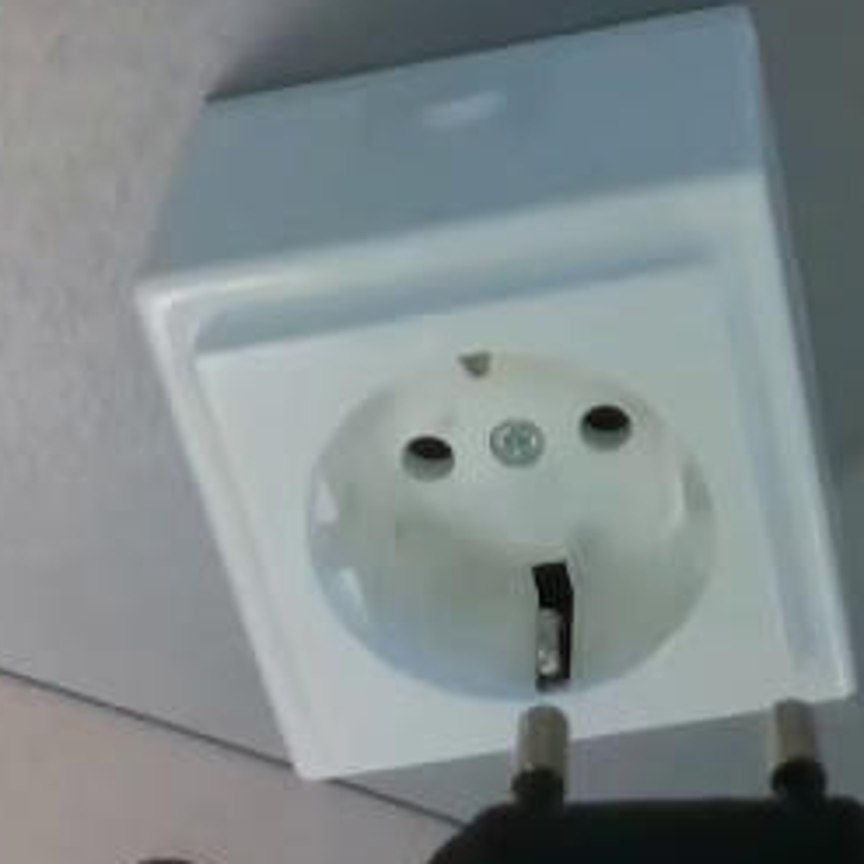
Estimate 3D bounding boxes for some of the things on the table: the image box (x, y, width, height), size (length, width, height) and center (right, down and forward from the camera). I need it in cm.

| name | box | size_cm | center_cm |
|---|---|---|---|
| white power socket | [136, 7, 718, 770] | [6.0, 5.9, 5.2] | [1.0, -0.6, 22.6] |

